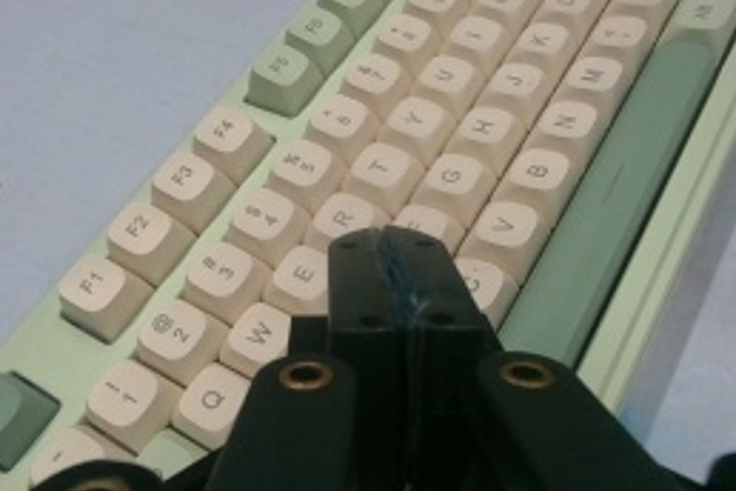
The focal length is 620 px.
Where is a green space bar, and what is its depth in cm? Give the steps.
Pixel: (560, 304)
Endpoints: (579, 183), (646, 215)
Span in the image = sqrt((646 - 579)**2 + (215 - 183)**2) = 74 px
True span ~ 1.8 cm
Distance from the camera = focal length * true span / span in the image = 620 * 1.8 / 74 = 15.1 cm
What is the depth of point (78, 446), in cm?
13.6
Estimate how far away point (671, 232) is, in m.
0.149
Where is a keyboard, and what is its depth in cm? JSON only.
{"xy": [506, 115], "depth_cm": 16.7}
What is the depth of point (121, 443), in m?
0.140
